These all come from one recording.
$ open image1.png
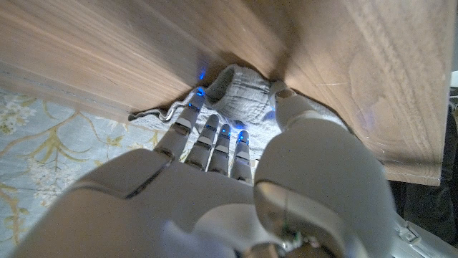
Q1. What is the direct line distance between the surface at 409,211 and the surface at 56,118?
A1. 1.920 meters

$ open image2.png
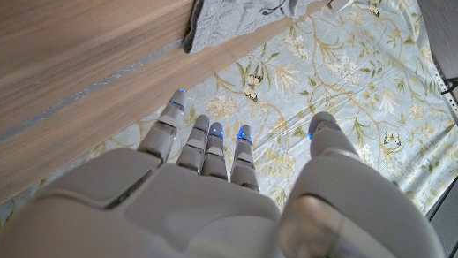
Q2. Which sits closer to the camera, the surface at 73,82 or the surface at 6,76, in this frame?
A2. the surface at 6,76

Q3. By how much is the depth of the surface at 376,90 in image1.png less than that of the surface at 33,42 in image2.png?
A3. 0.044 meters

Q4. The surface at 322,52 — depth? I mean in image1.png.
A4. 0.097 meters

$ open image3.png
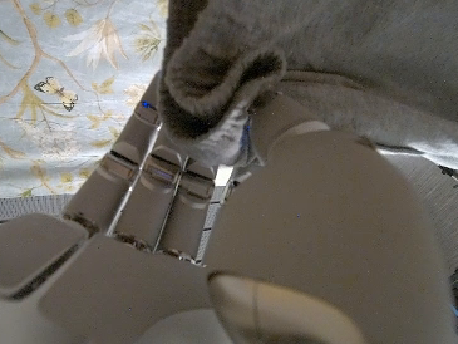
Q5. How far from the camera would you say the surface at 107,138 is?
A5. 0.700 meters

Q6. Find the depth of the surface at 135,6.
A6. 0.548 meters

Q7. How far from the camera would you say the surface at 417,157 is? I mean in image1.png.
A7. 0.264 meters

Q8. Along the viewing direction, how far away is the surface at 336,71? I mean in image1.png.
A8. 0.110 meters

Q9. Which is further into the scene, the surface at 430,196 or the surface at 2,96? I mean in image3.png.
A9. the surface at 430,196

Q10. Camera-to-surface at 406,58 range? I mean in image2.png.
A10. 0.819 meters

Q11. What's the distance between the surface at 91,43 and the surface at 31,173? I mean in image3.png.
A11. 0.359 meters

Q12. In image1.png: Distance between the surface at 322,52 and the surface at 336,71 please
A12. 0.022 meters

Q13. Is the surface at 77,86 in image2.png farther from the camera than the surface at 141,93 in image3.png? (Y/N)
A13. N

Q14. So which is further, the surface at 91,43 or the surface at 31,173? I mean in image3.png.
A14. the surface at 31,173

